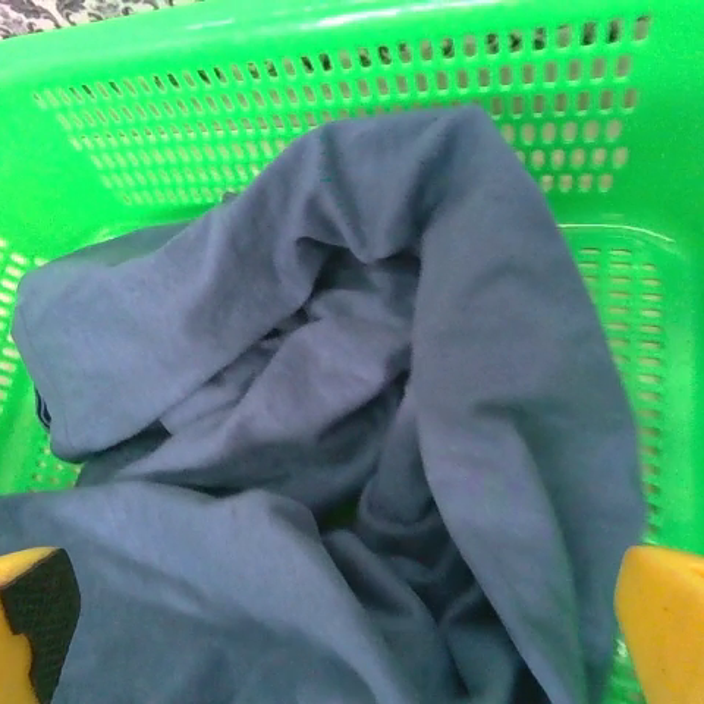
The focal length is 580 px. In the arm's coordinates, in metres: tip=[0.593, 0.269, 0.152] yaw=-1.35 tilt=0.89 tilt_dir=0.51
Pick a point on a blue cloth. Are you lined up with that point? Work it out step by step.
Blue cloth: pixel (370, 338)
Where the gripper would land, going straight down: (446, 583)
Gap right in the image ≈ -0.019 m
Gap up in the image ≈ 0.079 m
Image right, in the arm's axes = (cos(yaw), sin(yaw)) = (cos(-1.35), sin(-1.35)) = (0.219, -0.976)
Image up, in the arm's axes = (-sin(yaw), cos(yaw)) = (0.976, 0.219)
Move = gap right × image right + gap up × image up = -0.019 × (0.219, -0.976) + 0.079 × (0.976, 0.219) = (0.073, 0.036) m
Target = tip + move = (0.593, 0.269) + (0.073, 0.036) = (0.666, 0.305) m
Distance to move = √(0.073² + 0.036²) = 0.081 m
Lined up (within 0.02 m)? 0.081 ≥ 0.02, so no
